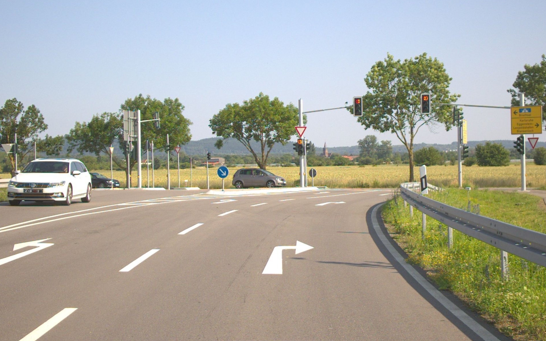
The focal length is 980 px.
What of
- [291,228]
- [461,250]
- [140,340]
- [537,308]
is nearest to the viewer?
[140,340]

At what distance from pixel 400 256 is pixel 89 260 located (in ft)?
15.3

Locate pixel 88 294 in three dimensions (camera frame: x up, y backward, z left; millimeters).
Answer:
(-1319, -10490, 1966)

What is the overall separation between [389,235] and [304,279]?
723 centimetres

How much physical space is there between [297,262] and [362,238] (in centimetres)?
446

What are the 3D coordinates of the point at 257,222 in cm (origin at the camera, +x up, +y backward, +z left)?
(-116, -2189, 34)

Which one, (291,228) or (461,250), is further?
(291,228)

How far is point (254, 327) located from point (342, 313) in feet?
3.74

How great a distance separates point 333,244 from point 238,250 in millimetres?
2048

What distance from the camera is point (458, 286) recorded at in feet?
36.2

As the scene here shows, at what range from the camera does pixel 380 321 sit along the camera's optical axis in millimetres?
8856

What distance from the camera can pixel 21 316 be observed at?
9048 millimetres

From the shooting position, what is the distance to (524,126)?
2438 inches

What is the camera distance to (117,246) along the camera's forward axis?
634 inches

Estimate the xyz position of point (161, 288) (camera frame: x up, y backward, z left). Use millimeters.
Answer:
(-1314, -10977, 1250)

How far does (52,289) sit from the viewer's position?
10940 millimetres

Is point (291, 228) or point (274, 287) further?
point (291, 228)

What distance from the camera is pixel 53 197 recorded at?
2976 centimetres

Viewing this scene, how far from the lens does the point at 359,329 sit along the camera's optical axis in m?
8.59

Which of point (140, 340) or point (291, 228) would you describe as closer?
point (140, 340)

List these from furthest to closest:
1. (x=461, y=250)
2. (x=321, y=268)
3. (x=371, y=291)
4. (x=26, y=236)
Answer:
(x=26, y=236) → (x=461, y=250) → (x=321, y=268) → (x=371, y=291)

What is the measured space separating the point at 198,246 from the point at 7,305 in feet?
21.2

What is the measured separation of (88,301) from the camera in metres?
10.0
